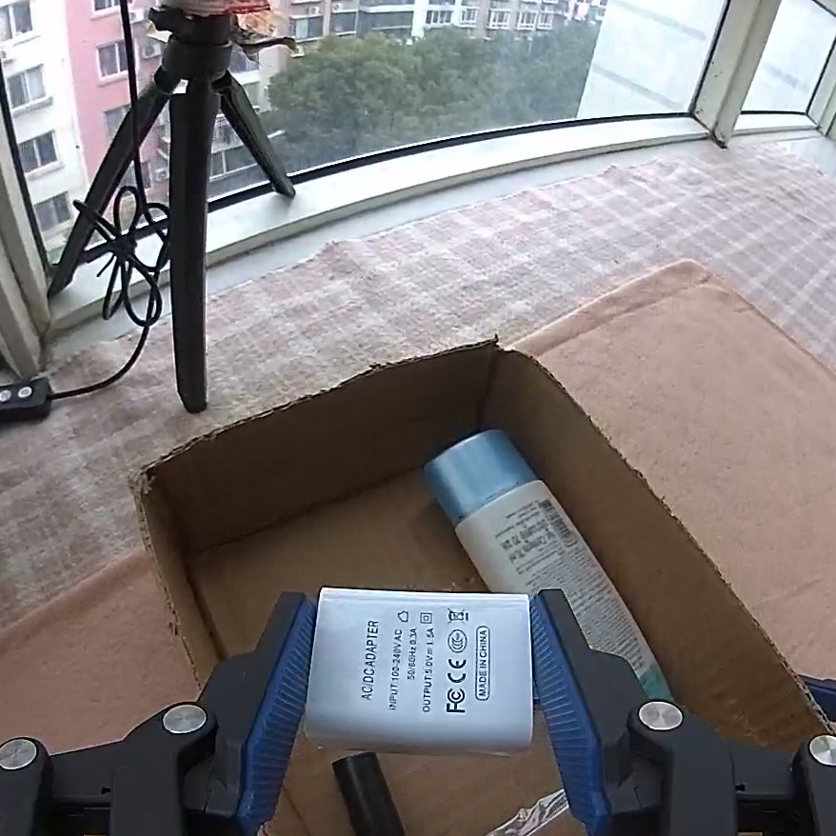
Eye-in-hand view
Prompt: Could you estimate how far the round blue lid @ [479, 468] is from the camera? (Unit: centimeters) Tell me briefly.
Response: Measured from the camera, the round blue lid @ [479, 468] is 22.1cm away.

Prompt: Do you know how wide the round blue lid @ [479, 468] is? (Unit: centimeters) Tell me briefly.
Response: The real-world width of the round blue lid @ [479, 468] is close to 2.6cm.

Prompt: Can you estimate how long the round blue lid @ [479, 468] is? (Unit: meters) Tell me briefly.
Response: Measured along its longest side, the round blue lid @ [479, 468] is about 0.036m.

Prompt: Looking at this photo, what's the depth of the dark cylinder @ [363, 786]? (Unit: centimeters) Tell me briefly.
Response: The depth of the dark cylinder @ [363, 786] is 16.5cm.

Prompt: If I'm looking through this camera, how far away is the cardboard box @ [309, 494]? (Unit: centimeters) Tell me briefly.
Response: The depth of the cardboard box @ [309, 494] is 23.3cm.

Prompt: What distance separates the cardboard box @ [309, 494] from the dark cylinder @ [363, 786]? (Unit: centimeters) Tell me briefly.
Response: Between the cardboard box @ [309, 494] and the dark cylinder @ [363, 786], the distance is 11.6cm.

